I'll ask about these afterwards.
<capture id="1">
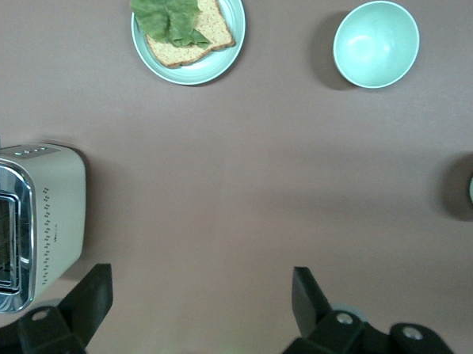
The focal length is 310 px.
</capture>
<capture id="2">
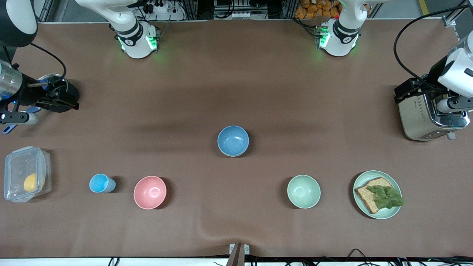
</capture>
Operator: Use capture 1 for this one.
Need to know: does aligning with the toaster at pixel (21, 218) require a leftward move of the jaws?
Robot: yes
